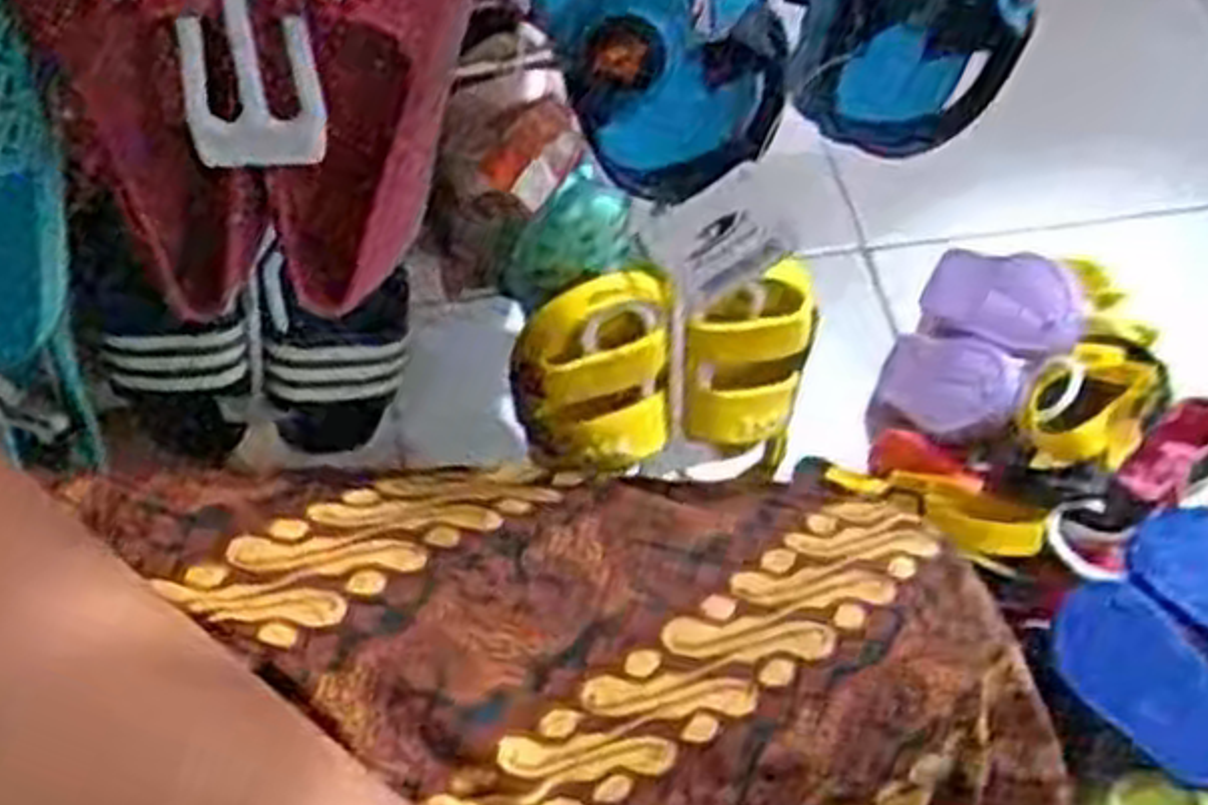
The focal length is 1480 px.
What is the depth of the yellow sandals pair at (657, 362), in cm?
70.8
